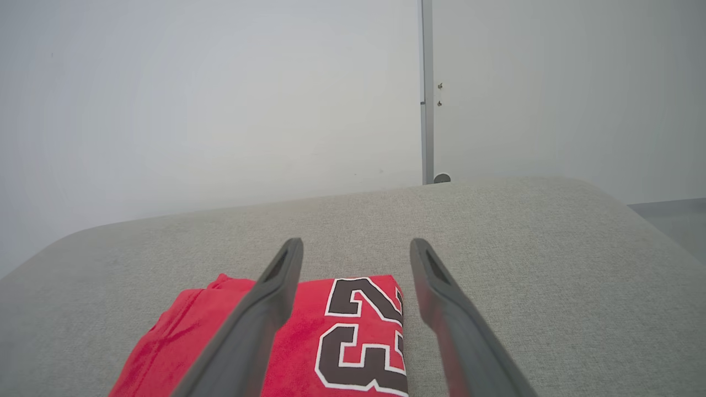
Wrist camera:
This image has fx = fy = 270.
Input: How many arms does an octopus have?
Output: An octopus has eight arms.
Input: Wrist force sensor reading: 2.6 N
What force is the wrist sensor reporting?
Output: The wrist sensor reports a force of 2.6 N.
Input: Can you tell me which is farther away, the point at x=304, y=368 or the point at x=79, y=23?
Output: the point at x=79, y=23
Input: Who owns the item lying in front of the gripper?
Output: Can't tell from the photo
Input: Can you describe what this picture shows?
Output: Two gripper fingers reach over a red piece of clothing with the number 23 on it, lying on a grey surface in front of a pale wall.
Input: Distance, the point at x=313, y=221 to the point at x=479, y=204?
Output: 24.8 centimetres
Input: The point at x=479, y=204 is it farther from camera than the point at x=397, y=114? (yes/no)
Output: no
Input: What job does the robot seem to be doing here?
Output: Probably folding or handling clothing
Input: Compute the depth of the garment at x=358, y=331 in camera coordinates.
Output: 20.8 centimetres
